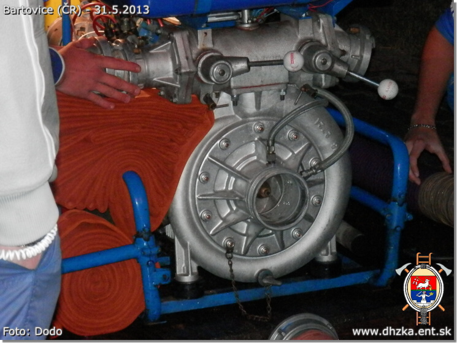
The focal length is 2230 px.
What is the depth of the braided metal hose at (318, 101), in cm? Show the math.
Endpoints: (322, 89), (268, 164)
Actual size ≈ 19.7 cm
Apparent size = √((322 − 268)² + (164 − 89)²) = 92 px
Distance = focal length × actual size / apparent size = 2230 × 19.7 / 92 = 477.5 cm
